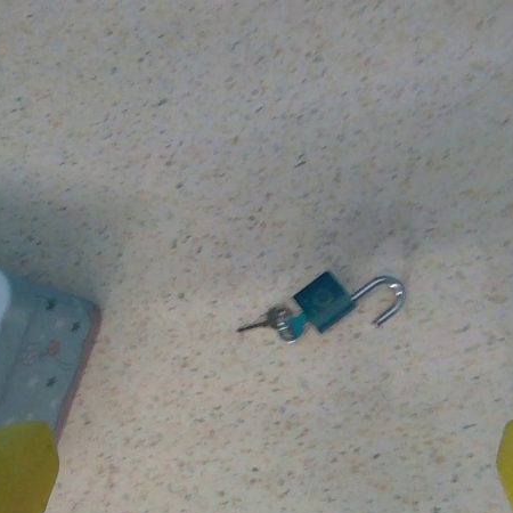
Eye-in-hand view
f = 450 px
the padlock at (324, 301) lateral displacement from the jaws:
Right by 1.0 inches
the padlock at (324, 301) depth (from camera):
8.9 inches
remaining TCP advance to the key at (270, 323):
5.4 inches
